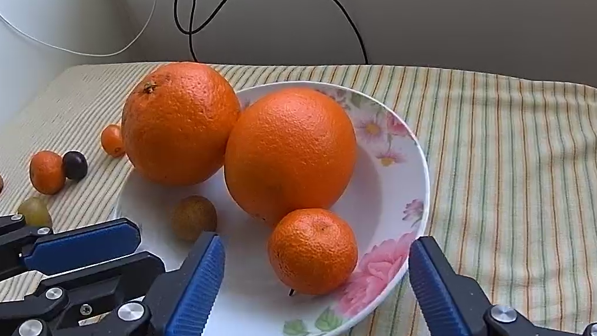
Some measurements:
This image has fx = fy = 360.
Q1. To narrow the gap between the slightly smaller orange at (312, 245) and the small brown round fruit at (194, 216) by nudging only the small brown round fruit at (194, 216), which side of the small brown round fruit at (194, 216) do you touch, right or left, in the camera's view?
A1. left

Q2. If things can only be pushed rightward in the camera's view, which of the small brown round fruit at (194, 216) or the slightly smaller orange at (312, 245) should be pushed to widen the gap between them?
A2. the slightly smaller orange

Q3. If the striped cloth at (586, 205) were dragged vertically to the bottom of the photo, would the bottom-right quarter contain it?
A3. yes

